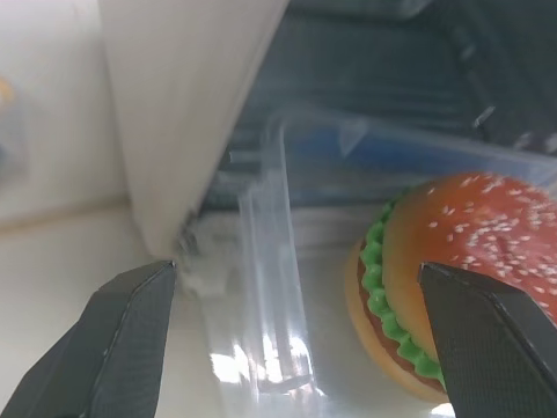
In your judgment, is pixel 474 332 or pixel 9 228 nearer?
pixel 474 332

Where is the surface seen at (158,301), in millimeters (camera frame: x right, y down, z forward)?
(-24, 18, 88)

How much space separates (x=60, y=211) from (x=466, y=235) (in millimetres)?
194

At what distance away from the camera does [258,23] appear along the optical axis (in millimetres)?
100

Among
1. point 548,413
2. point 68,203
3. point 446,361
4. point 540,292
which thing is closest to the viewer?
point 548,413

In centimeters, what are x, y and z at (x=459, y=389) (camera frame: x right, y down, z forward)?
(3.4, 3.4, 8.3)

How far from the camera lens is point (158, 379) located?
8.6 centimetres

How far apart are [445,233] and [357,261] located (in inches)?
1.89

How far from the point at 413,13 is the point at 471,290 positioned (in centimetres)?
30.6

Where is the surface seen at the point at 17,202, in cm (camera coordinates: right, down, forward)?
(-13.3, -0.4, 23.0)

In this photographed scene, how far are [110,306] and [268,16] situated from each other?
6.5 centimetres

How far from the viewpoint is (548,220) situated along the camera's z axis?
192mm

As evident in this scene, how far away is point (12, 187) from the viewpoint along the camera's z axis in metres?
0.232

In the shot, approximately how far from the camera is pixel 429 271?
0.105 meters

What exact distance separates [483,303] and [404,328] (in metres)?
0.117

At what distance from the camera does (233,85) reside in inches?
4.58

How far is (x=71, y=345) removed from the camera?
2.56 inches

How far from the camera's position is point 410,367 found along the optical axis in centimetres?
19.4

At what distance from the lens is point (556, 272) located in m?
0.178

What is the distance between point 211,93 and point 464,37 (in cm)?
26.9

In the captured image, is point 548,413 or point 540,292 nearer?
point 548,413

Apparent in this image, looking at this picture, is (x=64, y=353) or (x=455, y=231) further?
(x=455, y=231)

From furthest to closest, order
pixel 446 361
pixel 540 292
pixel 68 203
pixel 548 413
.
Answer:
pixel 68 203, pixel 540 292, pixel 446 361, pixel 548 413
